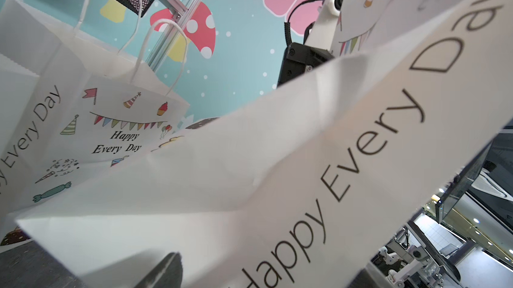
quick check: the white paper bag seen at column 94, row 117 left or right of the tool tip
Left
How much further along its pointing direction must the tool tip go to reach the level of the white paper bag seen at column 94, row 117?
Approx. 7.4 in
